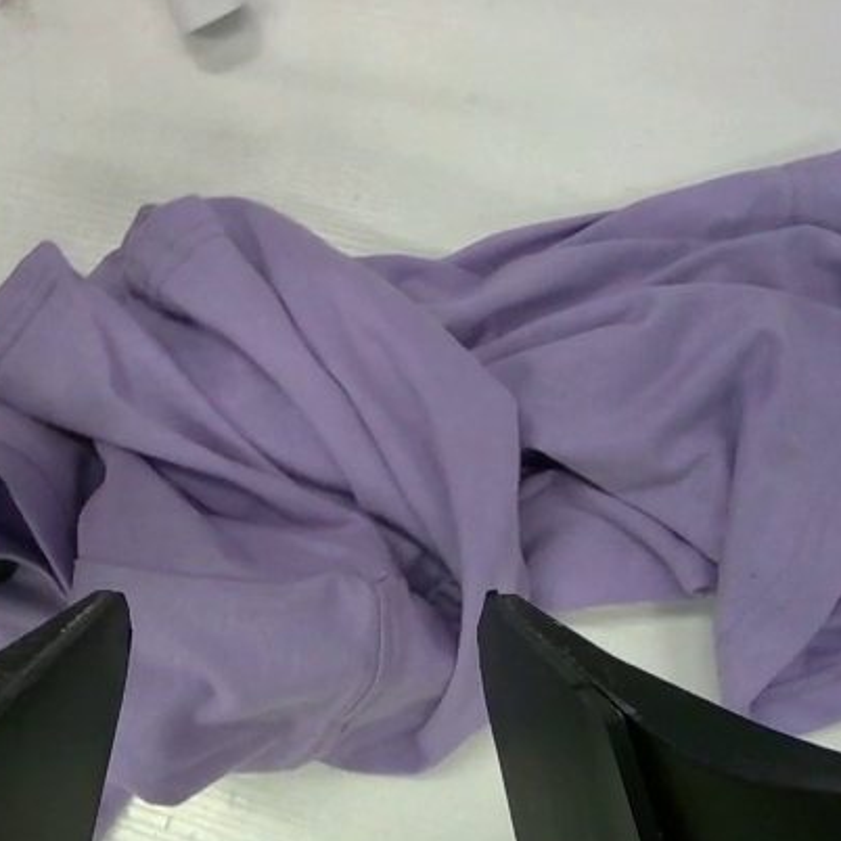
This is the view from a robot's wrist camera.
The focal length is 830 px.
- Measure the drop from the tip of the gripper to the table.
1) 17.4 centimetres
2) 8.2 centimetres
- 1)
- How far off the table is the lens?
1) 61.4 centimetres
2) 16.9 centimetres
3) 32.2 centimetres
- 3)
